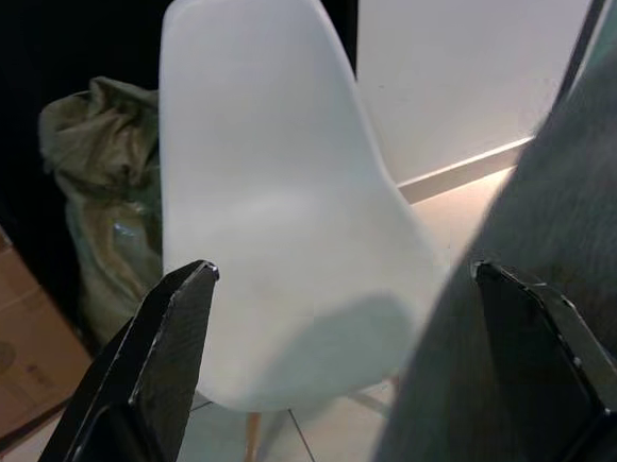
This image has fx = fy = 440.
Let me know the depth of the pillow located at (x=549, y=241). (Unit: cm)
Approximately 10.8 centimeters.

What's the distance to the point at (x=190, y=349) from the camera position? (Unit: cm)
About 9.0 centimeters.

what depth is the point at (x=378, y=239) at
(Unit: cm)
It's about 74.1 centimeters away.

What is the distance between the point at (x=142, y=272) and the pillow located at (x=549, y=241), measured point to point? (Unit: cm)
I get 80.6 centimeters.

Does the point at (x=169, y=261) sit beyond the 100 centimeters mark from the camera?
No.

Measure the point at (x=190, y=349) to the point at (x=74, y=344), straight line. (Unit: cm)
Looks like 89.2 centimeters.

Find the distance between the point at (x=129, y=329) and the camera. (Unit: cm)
Estimated at 7.5 centimeters.

